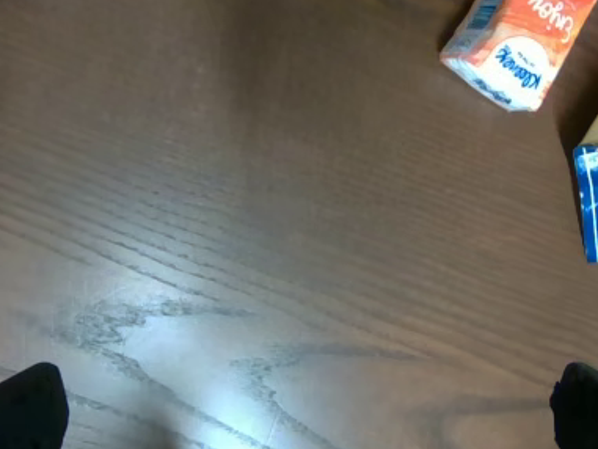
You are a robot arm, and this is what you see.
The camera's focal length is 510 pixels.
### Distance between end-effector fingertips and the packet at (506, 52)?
21.1 cm.

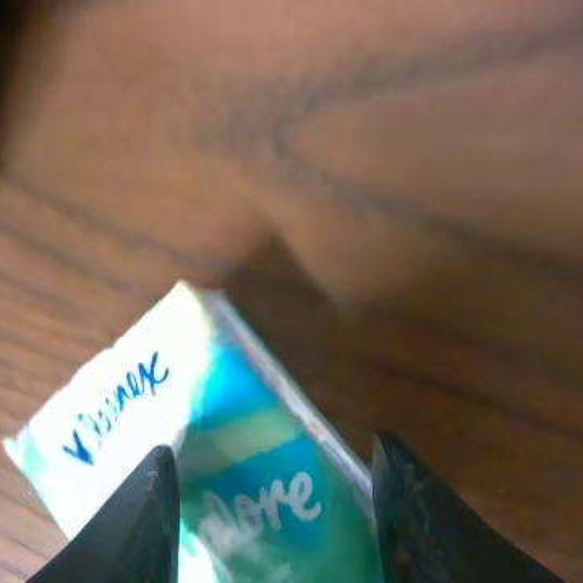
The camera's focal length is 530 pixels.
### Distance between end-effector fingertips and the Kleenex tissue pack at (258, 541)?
1.3 cm.

